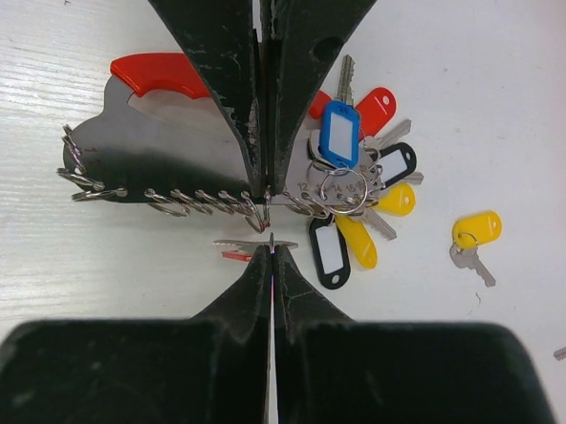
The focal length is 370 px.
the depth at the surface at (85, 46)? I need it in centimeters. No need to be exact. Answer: 17
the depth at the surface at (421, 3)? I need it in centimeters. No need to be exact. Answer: 25
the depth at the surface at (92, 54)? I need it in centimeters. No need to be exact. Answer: 18
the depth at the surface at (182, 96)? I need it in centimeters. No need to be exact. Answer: 19
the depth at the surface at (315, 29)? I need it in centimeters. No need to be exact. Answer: 8
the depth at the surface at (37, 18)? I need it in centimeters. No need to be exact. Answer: 17
